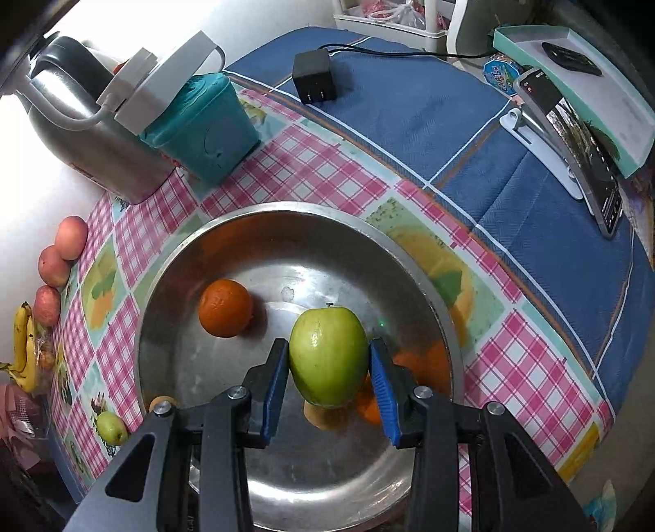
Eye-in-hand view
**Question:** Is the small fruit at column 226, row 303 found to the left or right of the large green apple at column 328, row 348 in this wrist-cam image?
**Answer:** Left.

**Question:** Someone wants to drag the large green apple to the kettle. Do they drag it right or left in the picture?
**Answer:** Left.

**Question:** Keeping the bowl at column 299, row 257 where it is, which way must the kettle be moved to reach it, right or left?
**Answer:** Right.

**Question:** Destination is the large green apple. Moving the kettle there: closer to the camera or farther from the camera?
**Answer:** Closer.

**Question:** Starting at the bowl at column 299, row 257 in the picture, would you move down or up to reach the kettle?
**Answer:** Up.

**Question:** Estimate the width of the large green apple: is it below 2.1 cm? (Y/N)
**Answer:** N.

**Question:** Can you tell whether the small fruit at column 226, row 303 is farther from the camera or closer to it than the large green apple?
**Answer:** Farther.

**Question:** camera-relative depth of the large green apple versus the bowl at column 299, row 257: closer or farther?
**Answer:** Closer.

